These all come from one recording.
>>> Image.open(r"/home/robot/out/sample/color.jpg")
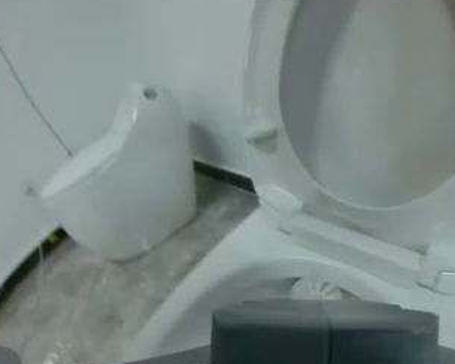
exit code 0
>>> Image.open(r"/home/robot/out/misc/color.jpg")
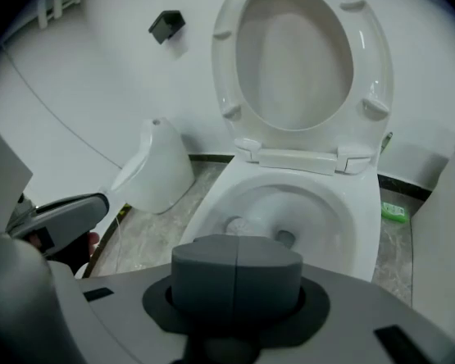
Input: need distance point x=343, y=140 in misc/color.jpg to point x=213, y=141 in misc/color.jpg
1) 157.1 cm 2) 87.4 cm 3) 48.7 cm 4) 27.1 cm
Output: 2
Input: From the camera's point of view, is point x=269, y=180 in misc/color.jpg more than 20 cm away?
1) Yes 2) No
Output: 1
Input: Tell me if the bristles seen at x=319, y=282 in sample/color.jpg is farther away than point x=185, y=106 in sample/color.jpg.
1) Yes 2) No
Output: 2
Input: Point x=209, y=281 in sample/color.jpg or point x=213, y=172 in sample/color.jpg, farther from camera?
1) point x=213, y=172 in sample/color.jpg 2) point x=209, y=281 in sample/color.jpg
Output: 1
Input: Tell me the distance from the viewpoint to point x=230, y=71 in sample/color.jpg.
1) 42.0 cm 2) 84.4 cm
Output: 2
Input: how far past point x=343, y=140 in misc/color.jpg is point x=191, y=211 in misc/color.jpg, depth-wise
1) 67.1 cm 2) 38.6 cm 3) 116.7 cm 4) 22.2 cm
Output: 1
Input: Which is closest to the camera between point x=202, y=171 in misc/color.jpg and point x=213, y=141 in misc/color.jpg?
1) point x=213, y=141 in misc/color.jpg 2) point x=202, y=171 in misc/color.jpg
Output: 1
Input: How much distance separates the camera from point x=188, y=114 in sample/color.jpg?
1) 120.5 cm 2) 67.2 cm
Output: 1
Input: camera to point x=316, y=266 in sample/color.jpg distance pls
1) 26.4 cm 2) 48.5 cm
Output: 1
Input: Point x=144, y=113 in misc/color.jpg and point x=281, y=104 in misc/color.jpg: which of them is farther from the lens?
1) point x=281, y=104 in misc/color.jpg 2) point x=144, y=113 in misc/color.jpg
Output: 2
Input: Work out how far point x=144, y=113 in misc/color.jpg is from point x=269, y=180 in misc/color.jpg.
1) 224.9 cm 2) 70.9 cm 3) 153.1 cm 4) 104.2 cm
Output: 3
